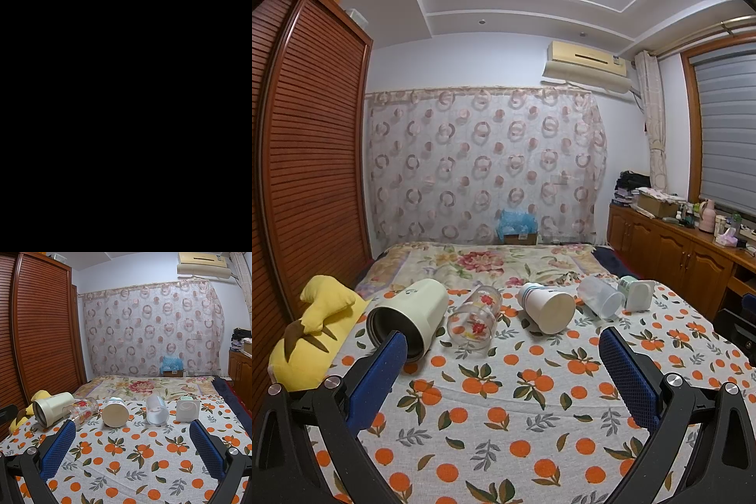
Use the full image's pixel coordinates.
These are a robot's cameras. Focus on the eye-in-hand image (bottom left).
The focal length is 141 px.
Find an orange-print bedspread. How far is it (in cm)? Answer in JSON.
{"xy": [138, 468], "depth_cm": 23.0}
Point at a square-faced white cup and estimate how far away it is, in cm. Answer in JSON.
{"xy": [187, 413], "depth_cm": 34.6}
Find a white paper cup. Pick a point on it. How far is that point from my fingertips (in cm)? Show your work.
Where the fingertips would meet: at (133, 420), depth ≈ 12.9 cm
White paper cup: at (115, 414), depth ≈ 35.5 cm
Forward = object depth - fingertip depth = 35.5 - 12.9 = 22.6 cm
Right of the fingertips ≈ -4.5 cm
Down from the fingertips ≈ 4.7 cm
Straight-line distance = √(forward² + right² + down²) = √(22.6² + (-4.5)² + 4.7²) = 23.5 cm
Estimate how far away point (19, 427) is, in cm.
35.2
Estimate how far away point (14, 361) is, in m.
0.72
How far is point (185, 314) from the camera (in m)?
1.88
